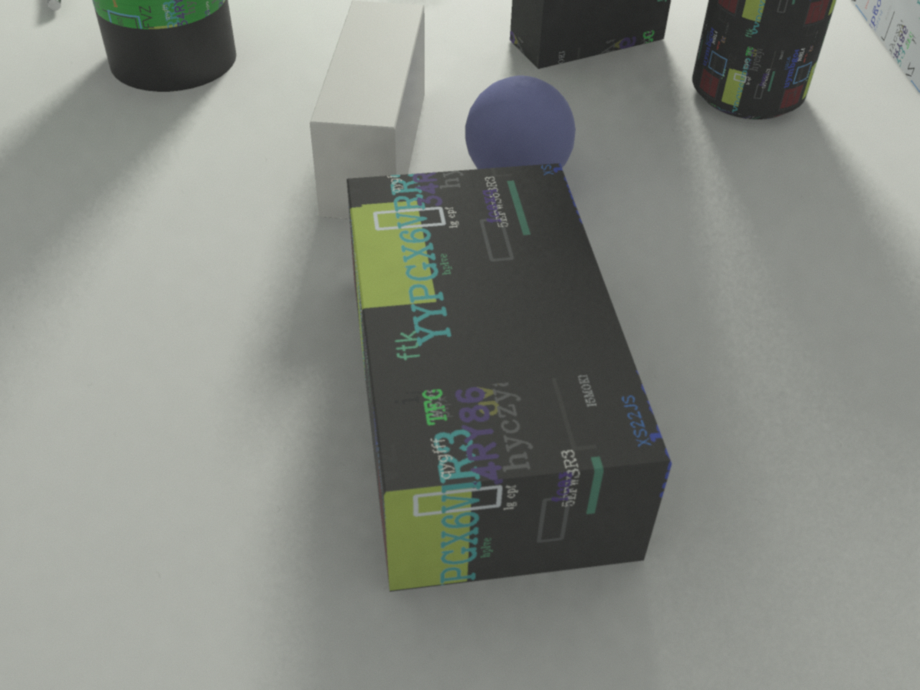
**depth from camera for the box at pixel (x=497, y=380)**
around 347 mm

**Along the viewing direction, how far away is the block at pixel (x=369, y=100)?**
around 475 mm

**Estimate the distance from the camera to the ball at pixel (x=520, y=125).**
around 481 mm

